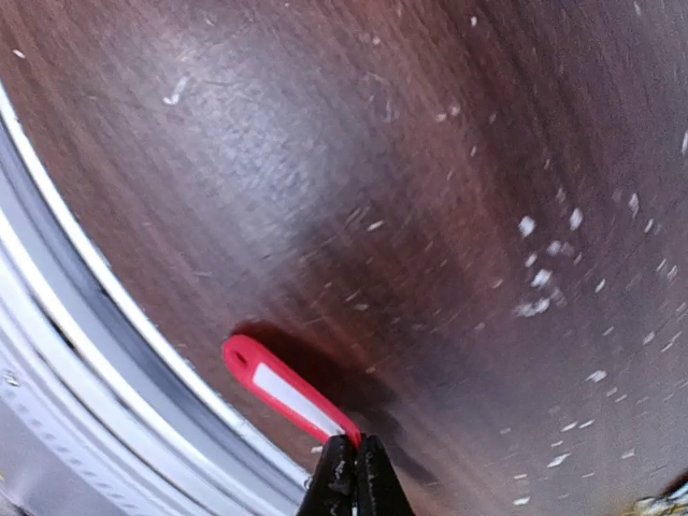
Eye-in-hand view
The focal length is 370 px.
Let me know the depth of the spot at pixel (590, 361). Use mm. 93 mm
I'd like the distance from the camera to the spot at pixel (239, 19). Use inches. 2.5 in
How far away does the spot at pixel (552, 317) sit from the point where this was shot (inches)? 3.5 in
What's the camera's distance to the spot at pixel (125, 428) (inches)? 5.0 in
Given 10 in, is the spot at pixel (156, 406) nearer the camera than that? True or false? true
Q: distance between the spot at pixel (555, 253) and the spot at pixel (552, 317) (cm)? 1.9 cm
